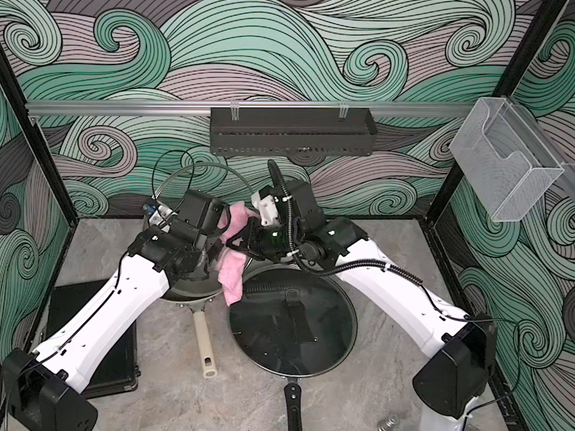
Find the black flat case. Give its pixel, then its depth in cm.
(117, 364), 49.4 cm
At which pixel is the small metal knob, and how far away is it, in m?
(384, 427), 0.804 m
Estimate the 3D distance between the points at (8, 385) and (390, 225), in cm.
112.2
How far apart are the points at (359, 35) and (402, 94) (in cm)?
19.9
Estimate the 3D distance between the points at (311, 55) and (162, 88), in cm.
37.3
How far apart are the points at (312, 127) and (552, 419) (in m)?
0.85
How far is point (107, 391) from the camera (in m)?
0.85
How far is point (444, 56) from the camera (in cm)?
88.8
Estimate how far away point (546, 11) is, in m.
0.80
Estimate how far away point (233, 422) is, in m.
0.83
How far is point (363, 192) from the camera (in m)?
1.21
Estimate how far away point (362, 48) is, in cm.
87.6
